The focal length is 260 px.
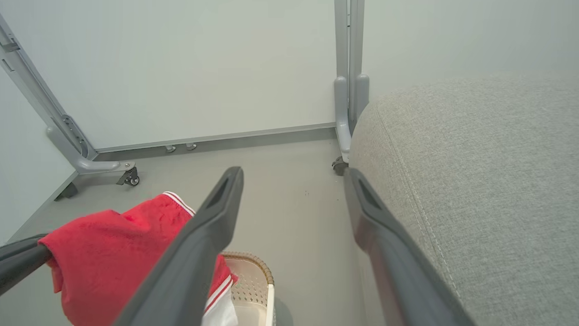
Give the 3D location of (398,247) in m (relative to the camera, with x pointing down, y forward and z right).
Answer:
(0.024, 0.074, 0.031)

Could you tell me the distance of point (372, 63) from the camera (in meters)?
0.745

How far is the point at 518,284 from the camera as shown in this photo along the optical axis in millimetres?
175

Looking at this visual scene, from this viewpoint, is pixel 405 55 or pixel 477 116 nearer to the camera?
pixel 477 116

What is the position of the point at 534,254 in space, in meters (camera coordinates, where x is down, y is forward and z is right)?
(0.067, 0.184, 0.181)

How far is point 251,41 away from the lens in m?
0.715

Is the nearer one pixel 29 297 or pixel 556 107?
pixel 556 107

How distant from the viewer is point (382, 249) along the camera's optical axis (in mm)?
75

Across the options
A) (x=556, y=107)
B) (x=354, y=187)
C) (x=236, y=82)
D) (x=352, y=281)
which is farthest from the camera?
(x=236, y=82)

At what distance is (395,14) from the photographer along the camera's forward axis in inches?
26.07

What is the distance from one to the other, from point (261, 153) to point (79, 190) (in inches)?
27.44

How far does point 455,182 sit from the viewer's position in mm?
253

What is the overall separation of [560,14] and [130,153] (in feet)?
4.885

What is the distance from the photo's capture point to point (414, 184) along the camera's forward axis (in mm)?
278

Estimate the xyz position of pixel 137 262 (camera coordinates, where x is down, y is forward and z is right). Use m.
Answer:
(0.105, 0.264, -0.161)

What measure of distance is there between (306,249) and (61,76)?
3.104ft

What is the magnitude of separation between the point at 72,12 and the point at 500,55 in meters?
1.237

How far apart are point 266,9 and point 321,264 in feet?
2.170

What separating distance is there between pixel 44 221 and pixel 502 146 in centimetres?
119.8

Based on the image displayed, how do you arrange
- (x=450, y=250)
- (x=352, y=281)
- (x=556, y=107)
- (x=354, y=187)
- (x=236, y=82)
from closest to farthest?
(x=354, y=187), (x=450, y=250), (x=556, y=107), (x=352, y=281), (x=236, y=82)

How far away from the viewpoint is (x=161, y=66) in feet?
2.501

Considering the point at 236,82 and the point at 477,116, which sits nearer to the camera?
the point at 477,116

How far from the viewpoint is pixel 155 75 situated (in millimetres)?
782
